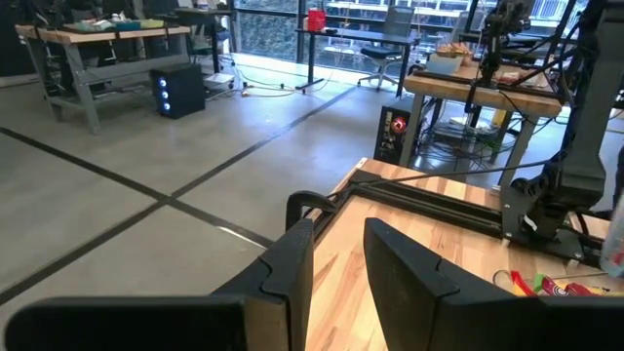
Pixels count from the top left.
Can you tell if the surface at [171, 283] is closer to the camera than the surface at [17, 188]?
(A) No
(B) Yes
(B) Yes
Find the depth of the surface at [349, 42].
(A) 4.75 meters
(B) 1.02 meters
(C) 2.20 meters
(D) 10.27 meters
(A) 4.75 meters
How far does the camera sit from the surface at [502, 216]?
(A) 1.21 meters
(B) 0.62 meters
(B) 0.62 meters
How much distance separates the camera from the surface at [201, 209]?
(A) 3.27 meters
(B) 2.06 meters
(B) 2.06 meters
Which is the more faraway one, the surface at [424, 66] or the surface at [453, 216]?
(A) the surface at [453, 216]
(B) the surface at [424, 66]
(B) the surface at [424, 66]
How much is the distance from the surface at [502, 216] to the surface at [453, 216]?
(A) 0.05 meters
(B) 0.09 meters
(B) 0.09 meters
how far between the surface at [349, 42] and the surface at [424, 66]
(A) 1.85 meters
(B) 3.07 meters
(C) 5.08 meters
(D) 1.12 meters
(B) 3.07 meters
